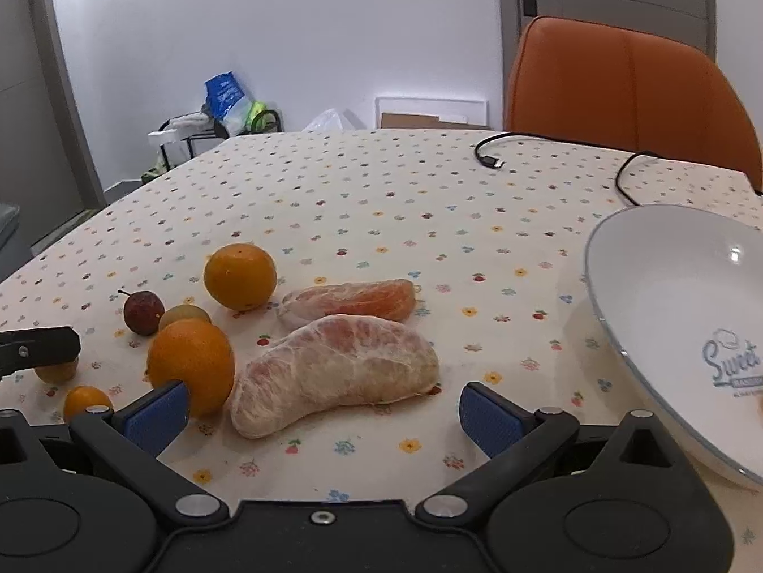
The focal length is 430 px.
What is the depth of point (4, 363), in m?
0.134
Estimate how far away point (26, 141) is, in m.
2.023
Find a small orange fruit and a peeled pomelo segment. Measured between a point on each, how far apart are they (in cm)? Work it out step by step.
Small orange fruit: pixel (240, 275), depth ≈ 22.0 cm
Peeled pomelo segment: pixel (390, 298), depth ≈ 20.1 cm
Offset in the image plane ≈ 7.7 cm
Depth offset = 22.0 − 20.1 = 1.9 cm
Distance = √(offset in the image plane² + depth offset²) = √(7.7² + 1.9²) = 7.9 cm
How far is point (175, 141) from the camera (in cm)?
190.8
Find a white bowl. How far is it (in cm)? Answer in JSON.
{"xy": [673, 275], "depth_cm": 18.6}
